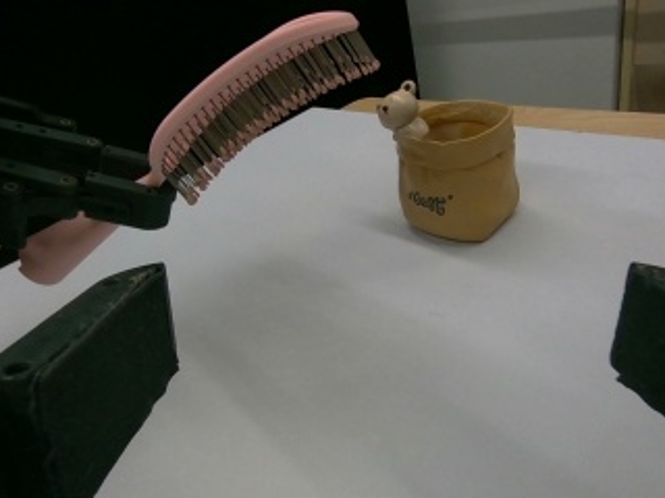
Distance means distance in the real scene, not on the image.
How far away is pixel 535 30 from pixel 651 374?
4.977 ft

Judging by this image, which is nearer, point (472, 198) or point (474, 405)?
point (474, 405)

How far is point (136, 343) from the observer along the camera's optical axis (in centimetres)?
7.9

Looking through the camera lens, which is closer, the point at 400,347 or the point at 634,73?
the point at 400,347

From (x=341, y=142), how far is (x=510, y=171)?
0.913 ft

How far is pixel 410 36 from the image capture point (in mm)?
1470

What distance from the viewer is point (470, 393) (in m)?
0.21

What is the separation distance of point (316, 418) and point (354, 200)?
224mm

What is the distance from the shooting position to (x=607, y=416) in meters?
0.18

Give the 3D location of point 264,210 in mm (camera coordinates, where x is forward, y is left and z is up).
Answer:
(442, 65, 37)

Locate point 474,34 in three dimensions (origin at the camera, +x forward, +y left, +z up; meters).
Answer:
(1.453, -0.466, 0.703)

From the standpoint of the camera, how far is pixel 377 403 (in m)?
0.23

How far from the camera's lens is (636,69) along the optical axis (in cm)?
123.3

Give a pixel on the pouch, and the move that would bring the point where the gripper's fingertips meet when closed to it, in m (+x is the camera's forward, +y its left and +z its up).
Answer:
(456, 171), offset (0.167, -0.064, 0.055)

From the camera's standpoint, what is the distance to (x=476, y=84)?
152.9 cm

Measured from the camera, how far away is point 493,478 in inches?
7.05

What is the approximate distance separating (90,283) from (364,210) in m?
0.26

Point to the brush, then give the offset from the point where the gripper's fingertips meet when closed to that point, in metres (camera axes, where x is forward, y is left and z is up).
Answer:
(258, 88), offset (0.096, 0.047, 0.080)

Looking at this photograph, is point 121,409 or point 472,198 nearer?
point 121,409
